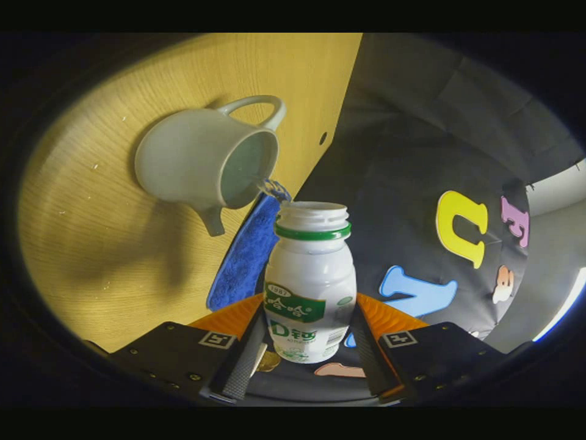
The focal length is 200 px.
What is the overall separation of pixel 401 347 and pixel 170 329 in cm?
10.9

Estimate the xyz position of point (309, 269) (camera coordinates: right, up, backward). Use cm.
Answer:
(0.9, -2.8, -9.7)

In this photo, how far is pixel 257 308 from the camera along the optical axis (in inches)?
4.55

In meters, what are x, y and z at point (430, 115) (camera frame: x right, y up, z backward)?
(0.696, 0.634, -0.719)

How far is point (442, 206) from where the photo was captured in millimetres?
544

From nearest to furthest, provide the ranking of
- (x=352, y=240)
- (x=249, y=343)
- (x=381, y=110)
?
(x=249, y=343) → (x=352, y=240) → (x=381, y=110)

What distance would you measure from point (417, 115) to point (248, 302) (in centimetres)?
111.6

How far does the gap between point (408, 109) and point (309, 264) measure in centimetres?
108.7

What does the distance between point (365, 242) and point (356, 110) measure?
0.708 m

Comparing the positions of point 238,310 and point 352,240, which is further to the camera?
point 352,240

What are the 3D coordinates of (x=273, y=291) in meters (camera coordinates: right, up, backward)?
(-0.011, -0.044, -0.104)

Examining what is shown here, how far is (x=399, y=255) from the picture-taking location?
0.506 metres

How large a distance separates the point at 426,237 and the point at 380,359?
584 millimetres

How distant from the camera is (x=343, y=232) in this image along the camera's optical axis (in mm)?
101

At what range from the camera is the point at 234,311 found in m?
0.108

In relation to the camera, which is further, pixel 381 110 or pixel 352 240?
pixel 381 110

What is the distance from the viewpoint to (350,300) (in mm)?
107

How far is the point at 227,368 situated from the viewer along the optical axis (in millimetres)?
54

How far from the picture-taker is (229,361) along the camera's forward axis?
0.058 metres

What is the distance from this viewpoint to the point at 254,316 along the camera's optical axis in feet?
0.342

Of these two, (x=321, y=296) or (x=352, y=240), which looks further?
(x=352, y=240)

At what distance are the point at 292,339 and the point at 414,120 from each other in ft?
3.572

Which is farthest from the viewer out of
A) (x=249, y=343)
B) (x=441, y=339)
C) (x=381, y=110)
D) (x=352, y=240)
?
(x=381, y=110)
